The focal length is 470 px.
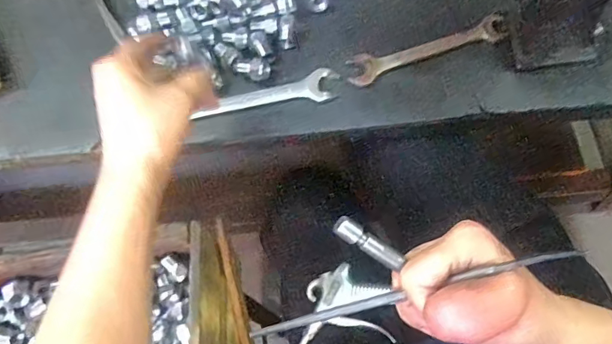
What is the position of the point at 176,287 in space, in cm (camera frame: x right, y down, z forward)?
(-13.4, 12.3, 51.1)

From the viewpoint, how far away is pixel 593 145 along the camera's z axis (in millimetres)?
940

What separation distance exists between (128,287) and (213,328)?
203 mm

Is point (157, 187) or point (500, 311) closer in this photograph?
point (500, 311)

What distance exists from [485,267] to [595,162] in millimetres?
906

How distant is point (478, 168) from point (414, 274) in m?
0.266

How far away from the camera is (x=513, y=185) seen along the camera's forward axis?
0.465 metres

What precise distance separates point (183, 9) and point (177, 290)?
0.295 metres

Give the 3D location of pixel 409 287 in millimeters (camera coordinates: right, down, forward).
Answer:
(57, 63, 248)

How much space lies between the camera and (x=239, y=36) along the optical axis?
507 millimetres

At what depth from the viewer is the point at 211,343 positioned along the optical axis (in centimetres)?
47.5

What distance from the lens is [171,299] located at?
0.506 metres

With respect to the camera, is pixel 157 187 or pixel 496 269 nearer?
pixel 496 269

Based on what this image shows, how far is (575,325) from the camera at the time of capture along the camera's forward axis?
0.241m

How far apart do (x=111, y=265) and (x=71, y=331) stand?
42mm

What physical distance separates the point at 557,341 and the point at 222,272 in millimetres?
376

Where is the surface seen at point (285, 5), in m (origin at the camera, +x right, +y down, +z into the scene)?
(-0.019, -0.179, 0.522)

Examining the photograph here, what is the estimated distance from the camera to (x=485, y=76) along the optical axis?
0.467 m

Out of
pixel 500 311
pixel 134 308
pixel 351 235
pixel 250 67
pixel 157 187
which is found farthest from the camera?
pixel 250 67

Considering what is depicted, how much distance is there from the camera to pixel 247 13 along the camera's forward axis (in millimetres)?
505

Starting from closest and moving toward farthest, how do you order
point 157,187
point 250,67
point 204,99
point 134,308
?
point 134,308 < point 157,187 < point 204,99 < point 250,67

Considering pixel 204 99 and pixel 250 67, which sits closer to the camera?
pixel 204 99

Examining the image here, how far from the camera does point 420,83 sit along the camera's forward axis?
481 millimetres
